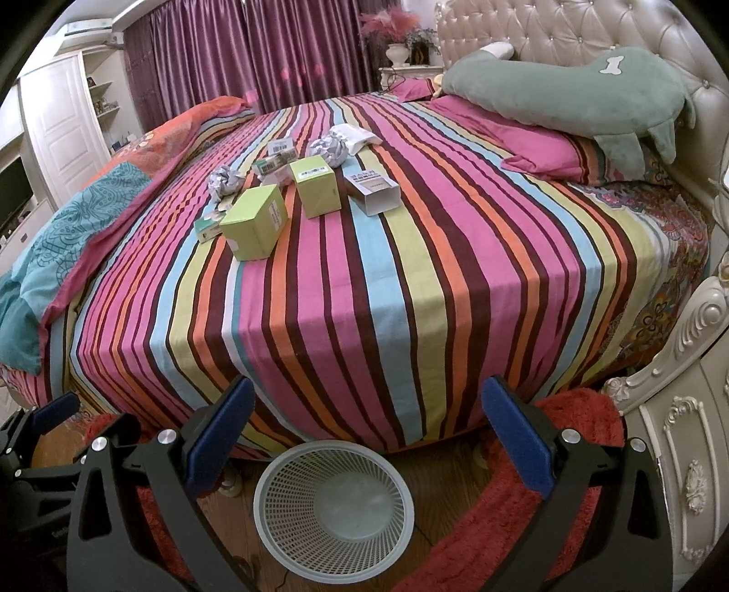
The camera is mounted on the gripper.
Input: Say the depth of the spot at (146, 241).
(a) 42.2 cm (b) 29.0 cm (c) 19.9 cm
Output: (a) 42.2 cm
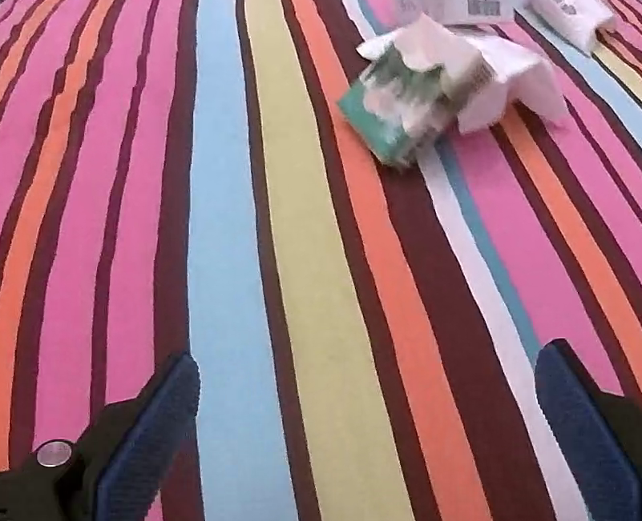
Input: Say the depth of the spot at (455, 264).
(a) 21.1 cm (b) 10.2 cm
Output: (a) 21.1 cm
